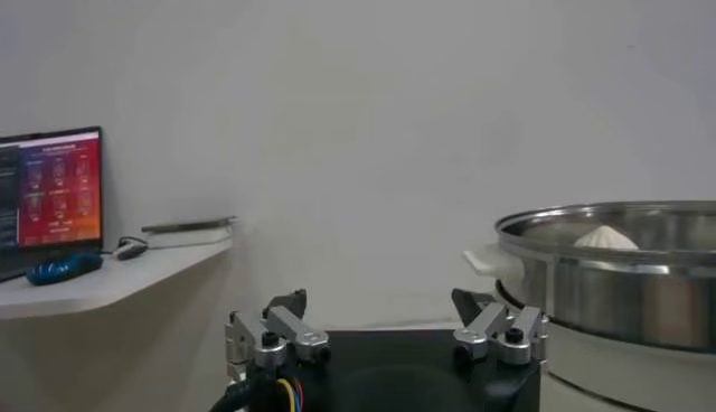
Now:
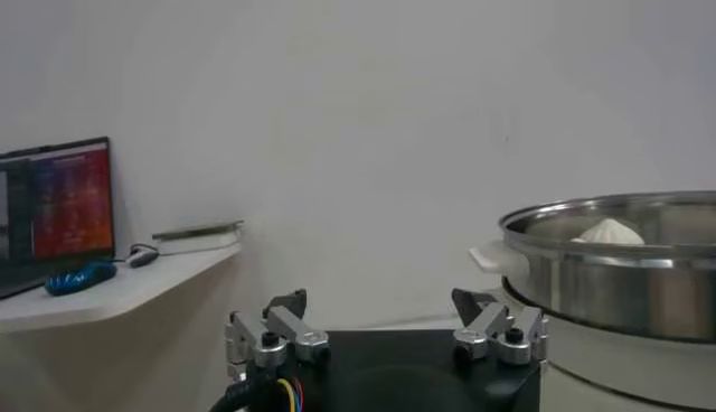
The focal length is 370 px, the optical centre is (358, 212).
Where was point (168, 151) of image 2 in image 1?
[161, 143]
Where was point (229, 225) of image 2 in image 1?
[221, 220]
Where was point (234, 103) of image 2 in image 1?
[230, 97]
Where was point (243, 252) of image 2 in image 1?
[235, 248]
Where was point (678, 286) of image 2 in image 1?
[674, 293]
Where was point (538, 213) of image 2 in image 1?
[534, 217]
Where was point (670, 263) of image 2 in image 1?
[666, 270]
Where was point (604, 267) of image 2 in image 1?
[600, 271]
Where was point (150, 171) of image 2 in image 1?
[142, 163]
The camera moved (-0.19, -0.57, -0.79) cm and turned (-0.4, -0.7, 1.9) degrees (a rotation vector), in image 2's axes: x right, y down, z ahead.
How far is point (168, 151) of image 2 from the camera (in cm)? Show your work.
Match in image 1: (161, 143)
Lens distortion: small
Without the rotation = (161, 143) rotated by (0.4, 0.7, -1.9) degrees = (164, 147)
Disparity in x = 164 - 168 = -4 px, too small to triangulate
Depth ≈ 70.8 cm
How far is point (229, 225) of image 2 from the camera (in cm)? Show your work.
Match in image 1: (221, 220)
Lens distortion: small
Without the rotation = (221, 220) rotated by (0.4, 0.7, -1.9) degrees = (226, 222)
Disparity in x = 226 - 229 = -3 px, too small to triangulate
Depth ≈ 66.4 cm
